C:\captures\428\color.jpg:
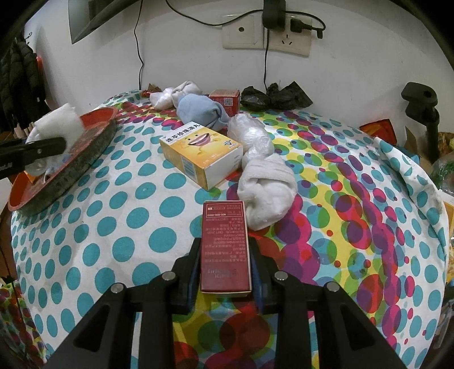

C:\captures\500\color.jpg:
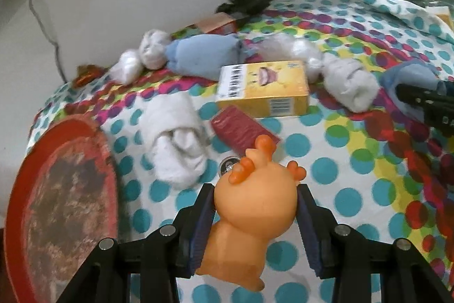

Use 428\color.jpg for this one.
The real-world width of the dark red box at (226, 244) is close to 2.8cm.
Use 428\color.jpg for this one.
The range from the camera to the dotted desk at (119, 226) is 14.4cm.
